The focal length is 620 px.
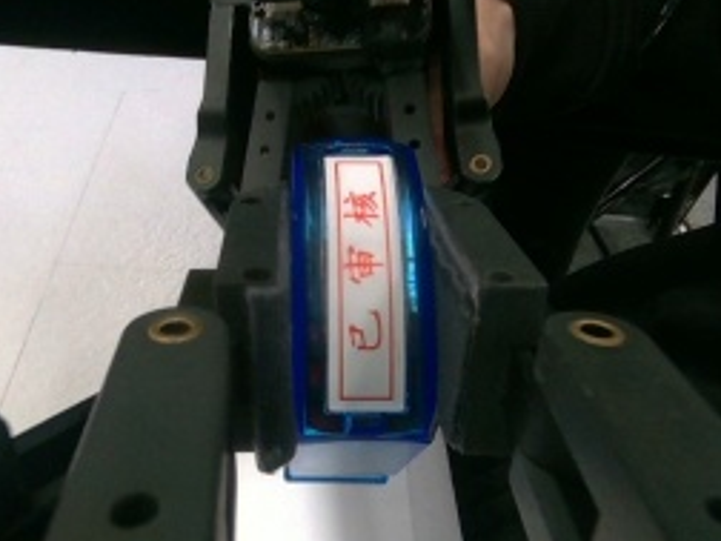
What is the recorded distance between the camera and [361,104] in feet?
0.569

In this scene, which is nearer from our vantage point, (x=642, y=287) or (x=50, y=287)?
(x=50, y=287)

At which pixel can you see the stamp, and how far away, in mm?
(361,284), 85 mm

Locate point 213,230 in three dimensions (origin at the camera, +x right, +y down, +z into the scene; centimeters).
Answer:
(-8.7, -2.3, 36.1)

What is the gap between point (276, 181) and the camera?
15.9cm

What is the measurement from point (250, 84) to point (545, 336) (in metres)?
0.126

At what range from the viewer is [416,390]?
8.8 centimetres

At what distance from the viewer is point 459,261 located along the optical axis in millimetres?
87

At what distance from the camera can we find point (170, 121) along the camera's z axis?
17.14 inches

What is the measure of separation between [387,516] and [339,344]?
0.192m

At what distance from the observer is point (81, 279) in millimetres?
318

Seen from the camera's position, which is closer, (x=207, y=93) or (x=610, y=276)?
(x=207, y=93)

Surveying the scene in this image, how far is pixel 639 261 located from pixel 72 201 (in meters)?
0.338

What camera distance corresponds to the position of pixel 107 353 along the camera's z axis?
28.8cm

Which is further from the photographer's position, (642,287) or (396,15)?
(642,287)

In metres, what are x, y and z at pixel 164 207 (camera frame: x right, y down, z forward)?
(-0.119, -0.038, 0.368)

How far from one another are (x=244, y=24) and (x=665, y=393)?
0.149 meters

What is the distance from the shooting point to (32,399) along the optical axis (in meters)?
0.264
